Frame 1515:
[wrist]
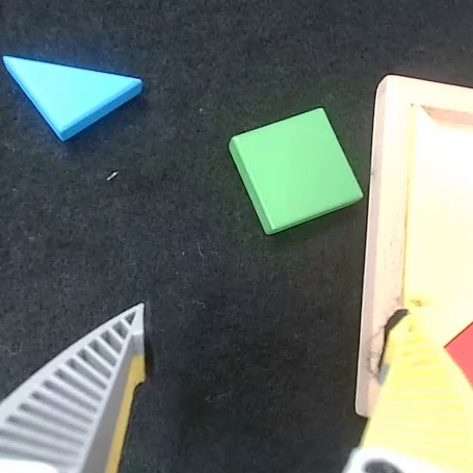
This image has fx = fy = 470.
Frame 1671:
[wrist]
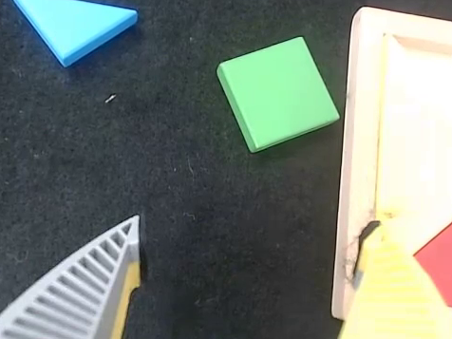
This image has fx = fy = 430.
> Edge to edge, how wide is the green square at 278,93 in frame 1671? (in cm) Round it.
4 cm
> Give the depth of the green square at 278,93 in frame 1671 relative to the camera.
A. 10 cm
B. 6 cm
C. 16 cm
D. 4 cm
C
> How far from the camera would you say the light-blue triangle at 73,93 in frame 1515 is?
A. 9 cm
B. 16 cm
B
